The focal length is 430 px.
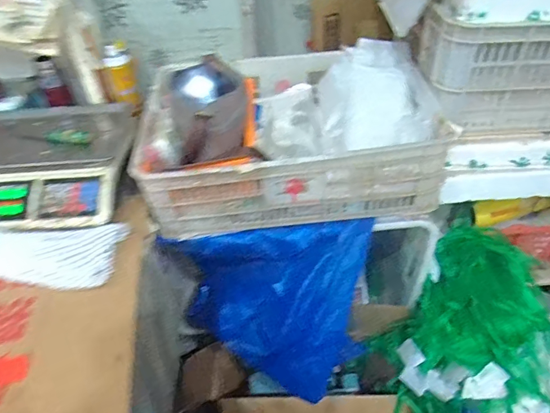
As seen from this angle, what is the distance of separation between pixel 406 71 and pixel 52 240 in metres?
0.78

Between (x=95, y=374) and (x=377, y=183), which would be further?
(x=377, y=183)

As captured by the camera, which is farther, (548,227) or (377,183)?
(548,227)

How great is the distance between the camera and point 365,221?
0.88 m

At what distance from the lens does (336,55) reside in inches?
40.00

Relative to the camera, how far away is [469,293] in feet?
3.00

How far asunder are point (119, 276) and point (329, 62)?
0.67 m

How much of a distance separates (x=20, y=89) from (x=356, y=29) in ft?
2.87

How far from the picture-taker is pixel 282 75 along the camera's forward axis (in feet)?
3.44

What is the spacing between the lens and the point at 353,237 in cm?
88.4

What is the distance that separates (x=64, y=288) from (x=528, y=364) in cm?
90.9

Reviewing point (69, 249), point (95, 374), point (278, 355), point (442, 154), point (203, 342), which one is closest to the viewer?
point (95, 374)

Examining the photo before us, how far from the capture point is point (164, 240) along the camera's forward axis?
2.881ft

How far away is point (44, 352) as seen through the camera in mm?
617

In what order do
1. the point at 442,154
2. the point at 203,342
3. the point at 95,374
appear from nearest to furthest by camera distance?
the point at 95,374
the point at 442,154
the point at 203,342

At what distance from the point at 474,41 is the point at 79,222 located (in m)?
0.79

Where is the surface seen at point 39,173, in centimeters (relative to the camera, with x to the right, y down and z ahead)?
(-45.8, -6.4, 83.3)

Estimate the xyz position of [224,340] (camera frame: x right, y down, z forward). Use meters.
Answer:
(-0.115, 0.304, 0.971)

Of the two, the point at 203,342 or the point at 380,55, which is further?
the point at 203,342

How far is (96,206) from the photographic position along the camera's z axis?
0.80m

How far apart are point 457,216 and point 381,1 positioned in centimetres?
55.8

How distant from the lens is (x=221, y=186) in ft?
2.63

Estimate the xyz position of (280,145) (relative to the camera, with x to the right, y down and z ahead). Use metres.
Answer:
(0.013, -0.153, 1.100)
